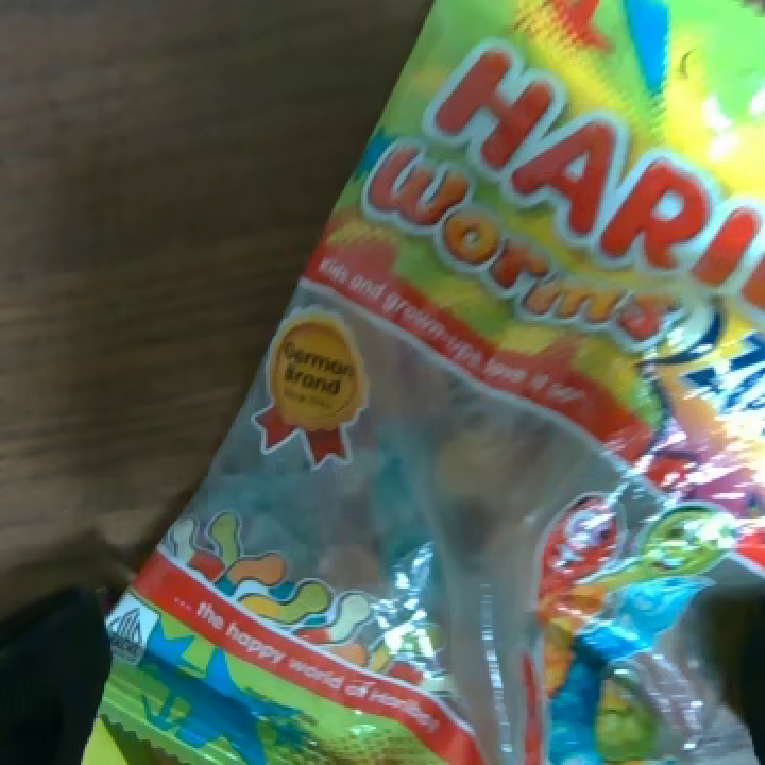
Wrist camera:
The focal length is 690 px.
**Which way is the gummy bag at (x=689, y=326), left or right of the gripper jaws? Reply in plain English.**
Right for the gummy bag at (x=689, y=326).

**Quick check: fingertips to the gummy bag at (x=689, y=326), along the approach axis, how far in meters? Reply in plain English.**
That'd be 0.047 meters.

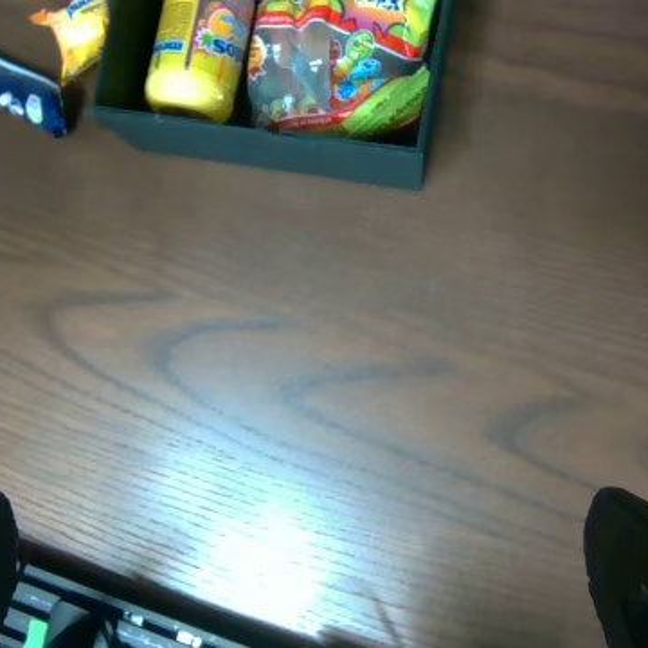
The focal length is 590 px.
**Which way is the small yellow packet at (x=83, y=35), left or right of the gripper jaws? Reply in plain English.**
Left for the small yellow packet at (x=83, y=35).

**Quick check: fingertips to the small yellow packet at (x=83, y=35), along the approach axis, how far in meters? Reply in plain English.**
That'd be 0.363 meters.

